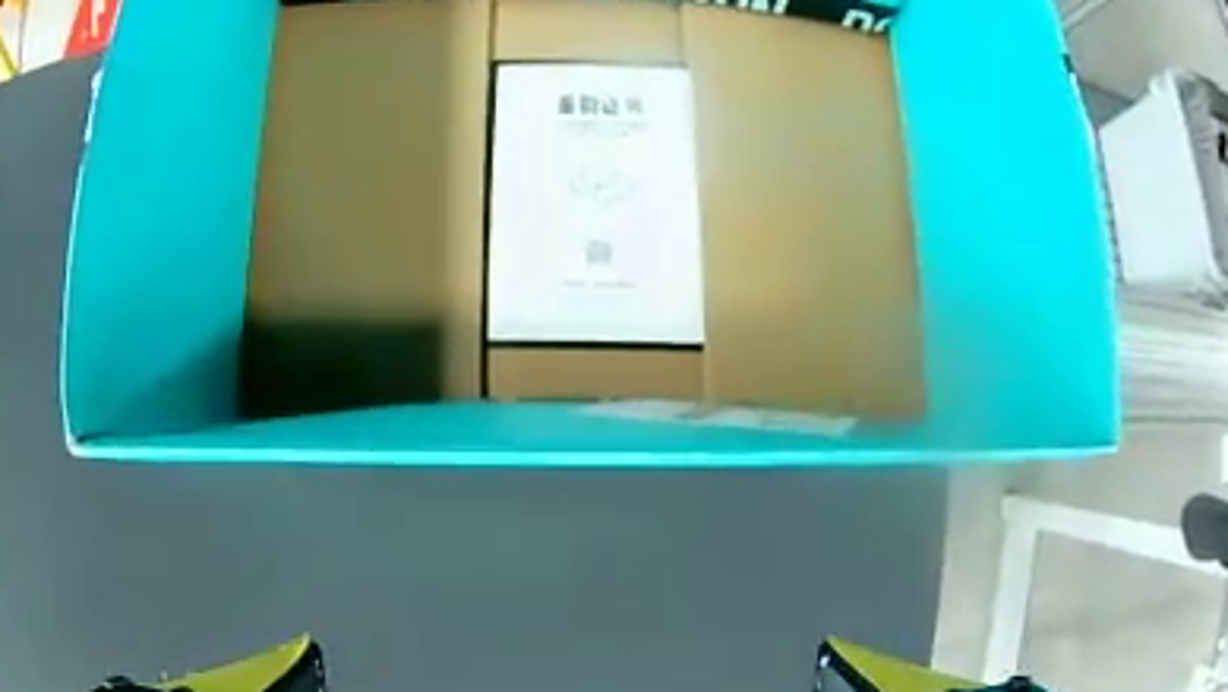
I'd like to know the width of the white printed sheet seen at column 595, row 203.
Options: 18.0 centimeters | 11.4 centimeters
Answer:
11.4 centimeters
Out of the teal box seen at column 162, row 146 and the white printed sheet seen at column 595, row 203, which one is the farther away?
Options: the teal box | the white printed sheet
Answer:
the white printed sheet
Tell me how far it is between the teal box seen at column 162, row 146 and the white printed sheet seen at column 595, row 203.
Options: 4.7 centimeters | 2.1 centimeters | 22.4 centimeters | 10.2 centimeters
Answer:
22.4 centimeters
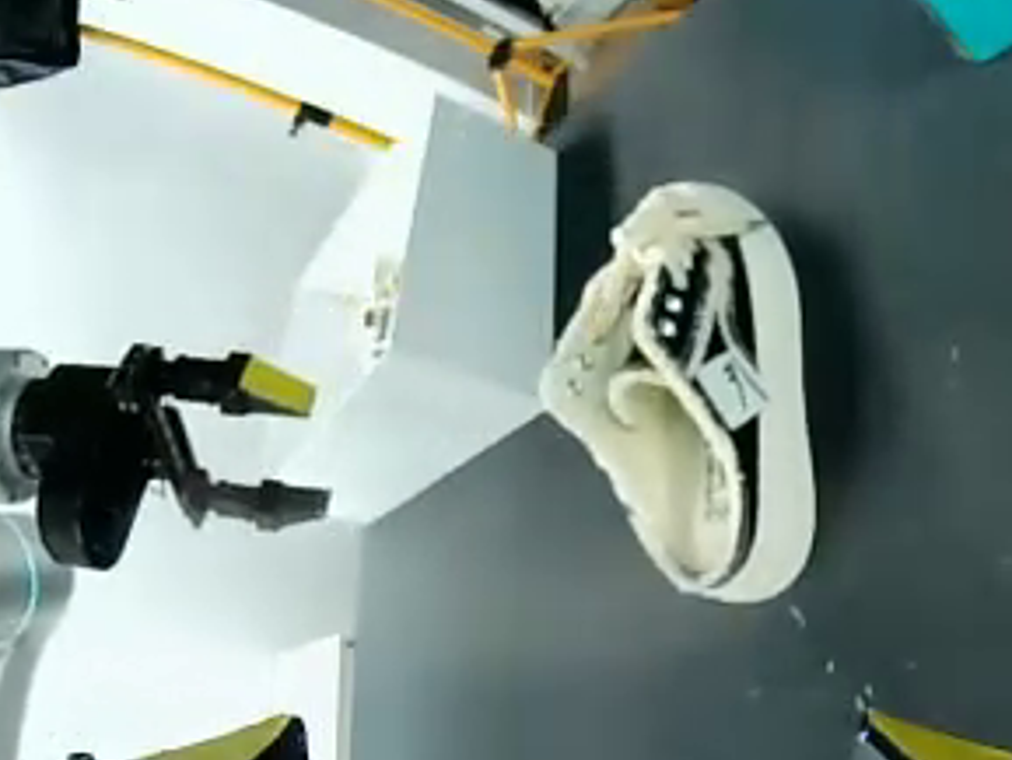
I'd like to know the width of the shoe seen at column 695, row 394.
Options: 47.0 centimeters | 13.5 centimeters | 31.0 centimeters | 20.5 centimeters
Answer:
13.5 centimeters
